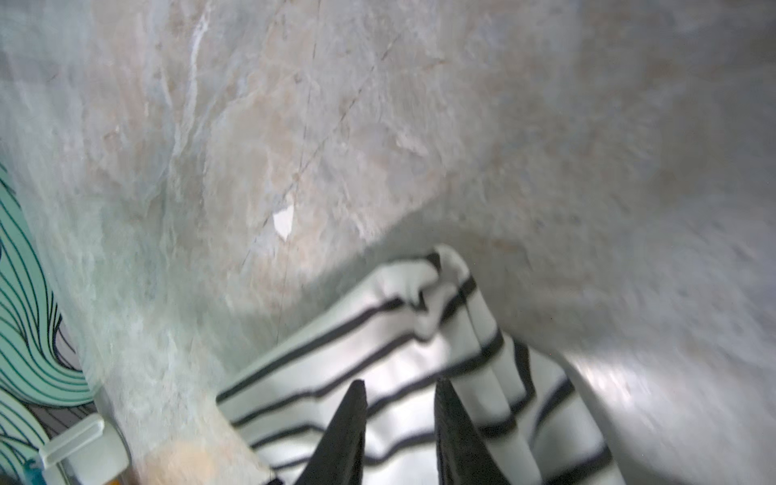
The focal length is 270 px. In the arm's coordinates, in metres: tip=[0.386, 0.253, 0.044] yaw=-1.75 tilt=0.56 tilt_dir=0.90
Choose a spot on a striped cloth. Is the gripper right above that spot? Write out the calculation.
Striped cloth: pixel (410, 330)
Spot straight below the gripper: (422, 355)
Error right in the image ~ -0.006 m
Error up in the image ~ 0.009 m
Image right, in the arm's axes = (cos(yaw), sin(yaw)) = (cos(-1.75), sin(-1.75)) = (-0.178, -0.984)
Image up, in the arm's axes = (-sin(yaw), cos(yaw)) = (0.984, -0.178)
Move = error right * image right + error up * image up = -0.006 * (-0.178, -0.984) + 0.009 * (0.984, -0.178) = (0.010, 0.004) m
New position = tip + move = (0.386, 0.253) + (0.010, 0.004) = (0.396, 0.257) m
Length of the move = sqrt(0.010**2 + 0.004**2) = 0.011 m
Lined up (within 0.02 m)? 0.011 < 0.02, so yes
